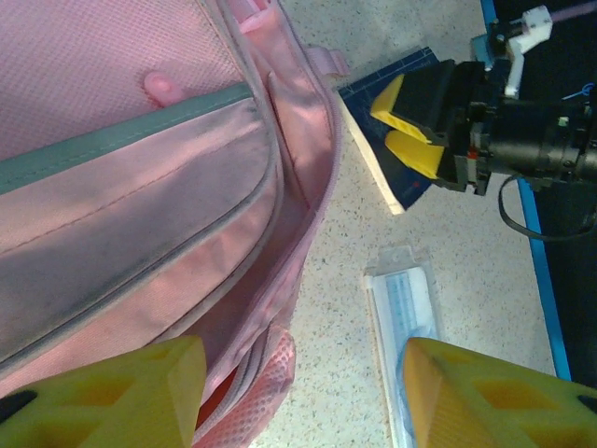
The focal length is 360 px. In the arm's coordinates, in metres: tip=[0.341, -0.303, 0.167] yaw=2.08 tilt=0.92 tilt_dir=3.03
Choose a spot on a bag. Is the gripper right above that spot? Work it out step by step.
Bag: at (171, 144)
Where the gripper would land: (146, 329)
Gap right in the image ≈ -0.019 m (as if seen from straight overhead; perspective puts the point's pixel right of the landing spot)
Gap up in the image ≈ 0.078 m
Image right, in the arm's axes = (cos(yaw), sin(yaw)) = (cos(2.08), sin(2.08)) = (-0.487, 0.873)
Image up, in the arm's axes = (-sin(yaw), cos(yaw)) = (-0.873, -0.487)
Move = gap right × image right + gap up × image up = -0.019 × (-0.487, 0.873) + 0.078 × (-0.873, -0.487) = (-0.059, -0.055) m
Goal = tip + move = (0.341, -0.303) + (-0.059, -0.055) = (0.282, -0.358) m
Distance to move = √((-0.059)² + (-0.055)²) = 0.081 m
Lined up (within 0.02 m)? 0.081 ≥ 0.02, so no
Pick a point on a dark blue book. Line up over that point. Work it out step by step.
Dark blue book: at (403, 186)
Where the gripper would land: (146, 329)
Gap right in the image ≈ 0.224 m
Gap up in the image ≈ 0.131 m
Image right, in the arm's axes = (cos(yaw), sin(yaw)) = (cos(2.08), sin(2.08)) = (-0.487, 0.873)
Image up, in the arm's axes = (-sin(yaw), cos(yaw)) = (-0.873, -0.487)
Move = gap right × image right + gap up × image up = 0.224 × (-0.487, 0.873) + 0.131 × (-0.873, -0.487) = (-0.223, 0.132) m
Goal = tip + move = (0.341, -0.303) + (-0.223, 0.132) = (0.118, -0.171) m
Distance to move = √((-0.223)² + 0.132²) = 0.259 m
Lined up to begin with (within 0.02 m)? 0.259 ≥ 0.02, so no
